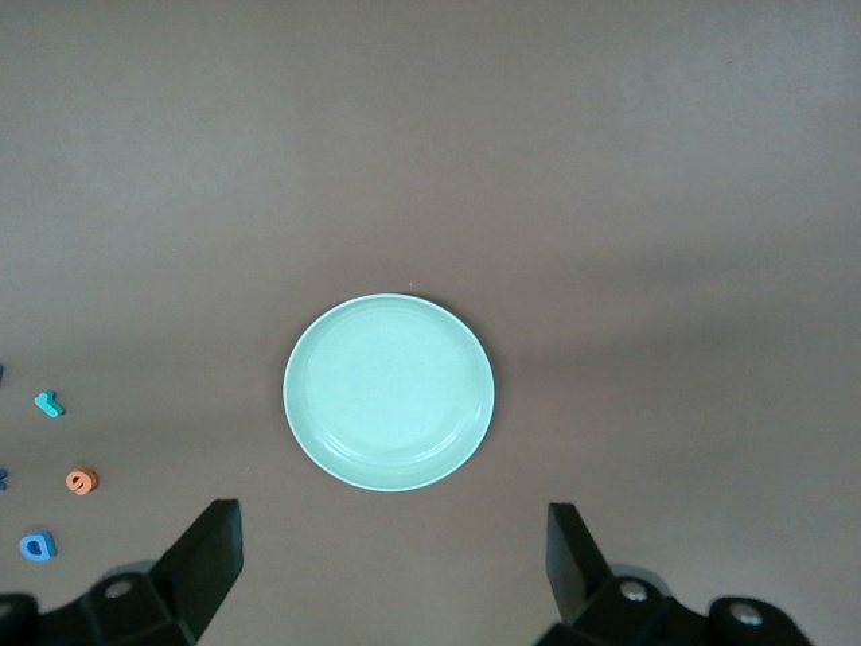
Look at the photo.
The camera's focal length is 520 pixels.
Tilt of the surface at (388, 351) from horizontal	1 deg
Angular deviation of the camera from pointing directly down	14 deg
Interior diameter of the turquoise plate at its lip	0.19 metres
